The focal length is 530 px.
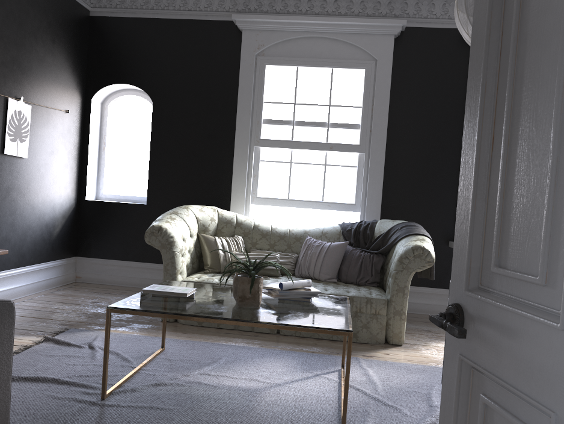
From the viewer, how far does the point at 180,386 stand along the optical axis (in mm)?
3450

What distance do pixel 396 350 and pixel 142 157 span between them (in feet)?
14.1

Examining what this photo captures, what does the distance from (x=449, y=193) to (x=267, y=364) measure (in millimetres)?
3508

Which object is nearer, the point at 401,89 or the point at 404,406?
the point at 404,406

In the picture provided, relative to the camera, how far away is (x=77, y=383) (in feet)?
11.0

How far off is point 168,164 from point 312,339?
10.3 ft

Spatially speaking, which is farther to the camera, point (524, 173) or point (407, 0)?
point (407, 0)

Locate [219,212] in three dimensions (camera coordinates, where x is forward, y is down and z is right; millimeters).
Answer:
(6080, 4, -710)

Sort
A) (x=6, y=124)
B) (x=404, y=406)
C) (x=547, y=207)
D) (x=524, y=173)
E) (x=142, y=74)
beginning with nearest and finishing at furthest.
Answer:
(x=547, y=207)
(x=524, y=173)
(x=404, y=406)
(x=6, y=124)
(x=142, y=74)

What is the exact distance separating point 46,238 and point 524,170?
19.9 ft

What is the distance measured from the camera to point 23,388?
323 centimetres

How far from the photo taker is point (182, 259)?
5.31 metres

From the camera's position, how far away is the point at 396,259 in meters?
4.98

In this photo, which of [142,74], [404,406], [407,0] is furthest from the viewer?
[142,74]

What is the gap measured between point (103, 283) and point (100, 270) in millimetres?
180

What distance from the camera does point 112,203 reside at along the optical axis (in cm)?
694

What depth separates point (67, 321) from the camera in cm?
495

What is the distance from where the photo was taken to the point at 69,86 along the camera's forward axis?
656 centimetres

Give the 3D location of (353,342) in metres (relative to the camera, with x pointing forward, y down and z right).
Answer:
(4.91, 1.21, 0.66)

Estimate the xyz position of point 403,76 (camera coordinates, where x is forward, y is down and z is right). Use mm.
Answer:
(6514, -1640, 1480)

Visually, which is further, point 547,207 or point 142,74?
point 142,74

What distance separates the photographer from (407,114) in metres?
6.52

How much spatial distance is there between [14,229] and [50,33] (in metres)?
2.27
